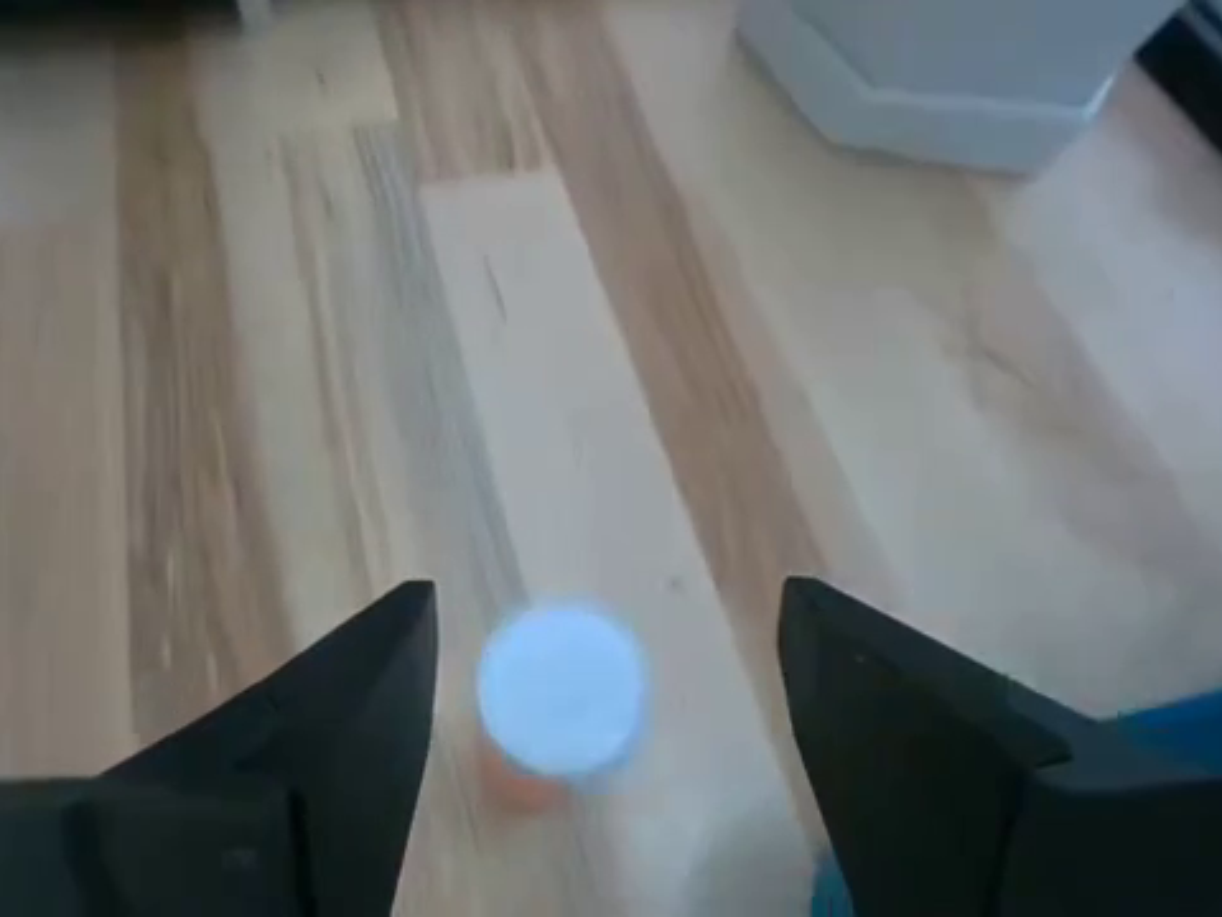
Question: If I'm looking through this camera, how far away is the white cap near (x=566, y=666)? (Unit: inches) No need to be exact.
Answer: The depth is 5 inches.

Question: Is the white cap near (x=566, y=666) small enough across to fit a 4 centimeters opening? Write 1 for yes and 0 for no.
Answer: 1

